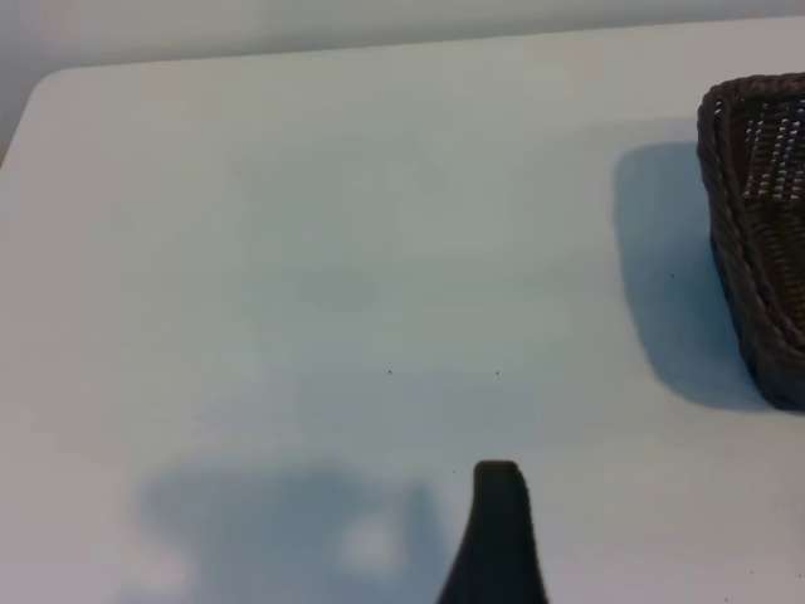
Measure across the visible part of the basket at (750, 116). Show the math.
Real size ≈ 17.0 cm
Edge pixels: (751, 77), (751, 374)
Apparent size = 374 − 77 = 297 px
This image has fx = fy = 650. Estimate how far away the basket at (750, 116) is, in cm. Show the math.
Distance from the camera = focal length × real size ÷ apparent size = 650 × 17.0 ÷ 297 = 37.2 cm
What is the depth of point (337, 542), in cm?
31.6
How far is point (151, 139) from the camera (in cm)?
48.6
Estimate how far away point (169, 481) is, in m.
0.339
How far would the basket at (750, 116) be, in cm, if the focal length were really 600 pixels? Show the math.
Distance from the camera = focal length × real size ÷ apparent size = 600 × 17.0 ÷ 297 = 34.3 cm
